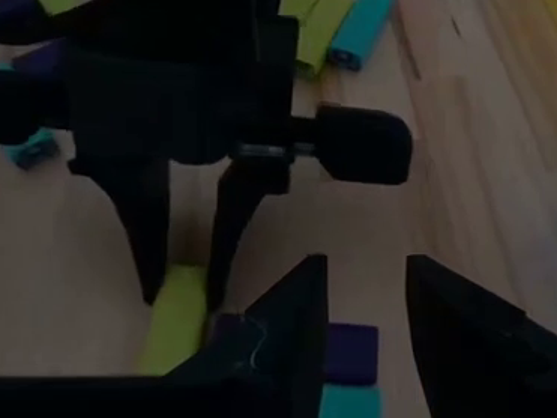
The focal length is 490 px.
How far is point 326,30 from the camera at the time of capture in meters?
0.325

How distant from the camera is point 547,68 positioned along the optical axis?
0.316 meters

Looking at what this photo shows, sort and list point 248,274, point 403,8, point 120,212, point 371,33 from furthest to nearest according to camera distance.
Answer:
1. point 403,8
2. point 371,33
3. point 248,274
4. point 120,212

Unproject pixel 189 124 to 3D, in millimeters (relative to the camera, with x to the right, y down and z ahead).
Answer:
(-28, -28, 160)

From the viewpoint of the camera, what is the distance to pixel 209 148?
0.563 feet

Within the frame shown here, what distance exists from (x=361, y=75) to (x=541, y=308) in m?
0.181

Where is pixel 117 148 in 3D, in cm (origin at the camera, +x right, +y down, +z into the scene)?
(-5.6, -2.1, 17.6)

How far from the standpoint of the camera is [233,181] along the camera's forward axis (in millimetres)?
214

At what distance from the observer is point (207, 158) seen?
174 millimetres

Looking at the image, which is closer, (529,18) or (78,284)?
(78,284)

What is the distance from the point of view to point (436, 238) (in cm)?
25.9

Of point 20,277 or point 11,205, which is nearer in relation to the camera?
point 20,277

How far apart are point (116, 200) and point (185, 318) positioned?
0.063m

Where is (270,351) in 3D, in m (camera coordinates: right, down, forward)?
(-0.001, 0.018, 0.064)

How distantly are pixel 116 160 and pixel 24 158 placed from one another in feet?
0.394

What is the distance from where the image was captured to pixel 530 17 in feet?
1.123

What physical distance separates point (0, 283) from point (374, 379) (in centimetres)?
19.4

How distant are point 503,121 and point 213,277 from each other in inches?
7.97

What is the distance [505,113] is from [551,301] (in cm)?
12.5

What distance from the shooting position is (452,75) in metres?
0.317

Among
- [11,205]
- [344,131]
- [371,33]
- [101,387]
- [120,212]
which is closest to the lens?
[101,387]

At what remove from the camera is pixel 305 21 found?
33.1 cm
